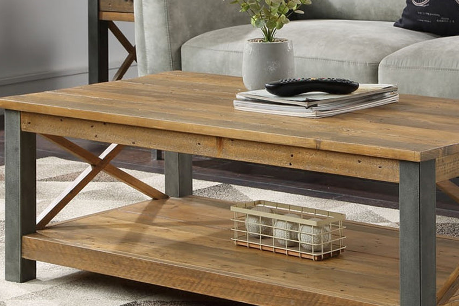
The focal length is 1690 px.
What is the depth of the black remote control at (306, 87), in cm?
346.2
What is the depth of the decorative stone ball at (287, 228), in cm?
353.9
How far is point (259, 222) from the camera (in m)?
3.639
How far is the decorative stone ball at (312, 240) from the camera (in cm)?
347.9
